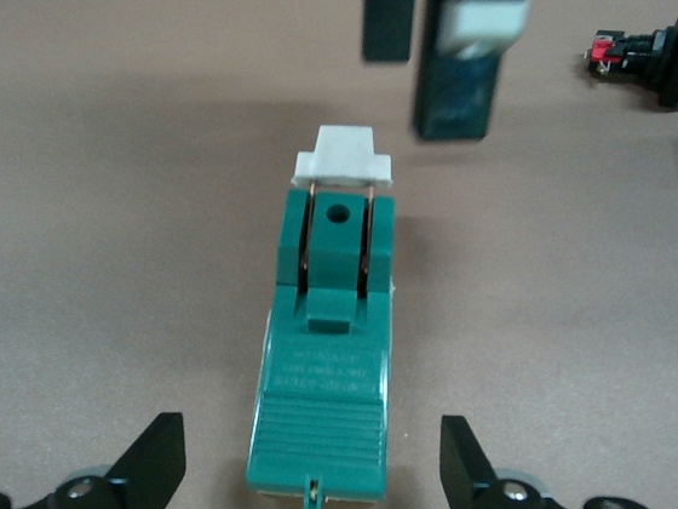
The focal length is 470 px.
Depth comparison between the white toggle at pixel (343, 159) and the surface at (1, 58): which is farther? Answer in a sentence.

Of the white toggle at pixel (343, 159) and the surface at (1, 58), the camera is farther from the surface at (1, 58).

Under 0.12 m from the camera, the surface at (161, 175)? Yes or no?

no

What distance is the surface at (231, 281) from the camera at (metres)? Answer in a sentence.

The camera sees the surface at (231, 281) at a depth of 0.210 m.

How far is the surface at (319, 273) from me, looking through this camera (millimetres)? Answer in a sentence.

In this image, the depth of the surface at (319, 273) is roughly 169 mm.

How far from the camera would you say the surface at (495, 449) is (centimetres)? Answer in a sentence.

From where the picture was taken, the surface at (495, 449) is about 17.2 cm away.

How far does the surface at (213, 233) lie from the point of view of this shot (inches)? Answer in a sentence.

From where the picture was taken, the surface at (213, 233) is about 8.8 in away.

